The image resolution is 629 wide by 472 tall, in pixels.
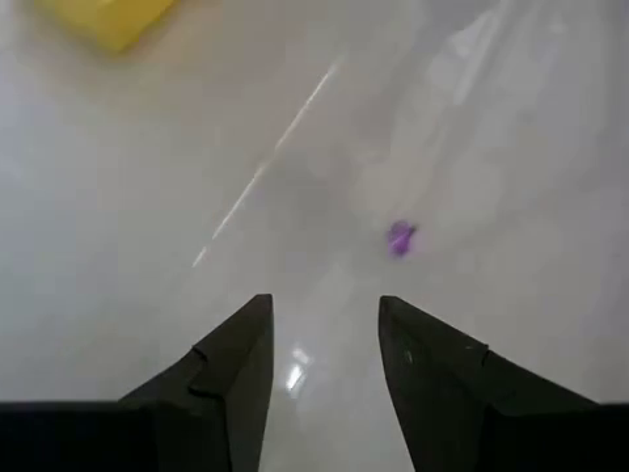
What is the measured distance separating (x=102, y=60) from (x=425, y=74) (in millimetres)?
240

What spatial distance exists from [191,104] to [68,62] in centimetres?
8.4

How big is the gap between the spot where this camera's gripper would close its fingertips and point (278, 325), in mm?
148

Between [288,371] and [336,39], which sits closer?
[288,371]

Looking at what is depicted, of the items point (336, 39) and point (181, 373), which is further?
point (336, 39)

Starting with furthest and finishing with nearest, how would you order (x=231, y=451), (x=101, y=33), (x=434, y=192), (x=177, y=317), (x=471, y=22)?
(x=471, y=22) > (x=434, y=192) > (x=101, y=33) > (x=177, y=317) > (x=231, y=451)

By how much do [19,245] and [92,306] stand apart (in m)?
0.054

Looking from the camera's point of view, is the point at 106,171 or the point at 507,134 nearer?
the point at 106,171

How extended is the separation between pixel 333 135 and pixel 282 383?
0.559ft

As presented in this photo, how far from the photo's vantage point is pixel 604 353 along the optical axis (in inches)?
12.02

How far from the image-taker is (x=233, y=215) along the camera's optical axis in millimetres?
266

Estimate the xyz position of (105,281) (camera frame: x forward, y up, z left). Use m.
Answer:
(0.233, -0.026, 0.119)

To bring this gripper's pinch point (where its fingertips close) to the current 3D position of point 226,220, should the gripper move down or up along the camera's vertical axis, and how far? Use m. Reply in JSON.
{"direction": "up", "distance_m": 0.030}

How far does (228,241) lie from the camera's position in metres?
0.260

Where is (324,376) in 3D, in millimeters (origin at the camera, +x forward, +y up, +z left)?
(249, -83, -5)

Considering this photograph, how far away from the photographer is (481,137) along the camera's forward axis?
13.33 inches

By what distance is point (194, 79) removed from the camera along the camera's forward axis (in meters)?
0.289

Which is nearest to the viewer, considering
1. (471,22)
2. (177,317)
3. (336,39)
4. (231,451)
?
(231,451)

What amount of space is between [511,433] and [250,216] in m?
0.226

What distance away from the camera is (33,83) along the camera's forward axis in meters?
0.258

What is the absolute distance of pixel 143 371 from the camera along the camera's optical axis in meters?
0.224

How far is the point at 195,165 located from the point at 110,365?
5.08 inches

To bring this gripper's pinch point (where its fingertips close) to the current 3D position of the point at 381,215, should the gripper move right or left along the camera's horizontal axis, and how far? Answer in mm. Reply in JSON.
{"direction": "right", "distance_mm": 42}

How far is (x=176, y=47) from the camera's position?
293mm

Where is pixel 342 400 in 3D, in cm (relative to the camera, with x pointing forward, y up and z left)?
(24.8, -9.6, -1.6)

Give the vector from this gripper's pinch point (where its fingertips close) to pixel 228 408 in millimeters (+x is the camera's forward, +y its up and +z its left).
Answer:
(-52, -4, 15)

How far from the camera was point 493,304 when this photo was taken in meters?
0.294
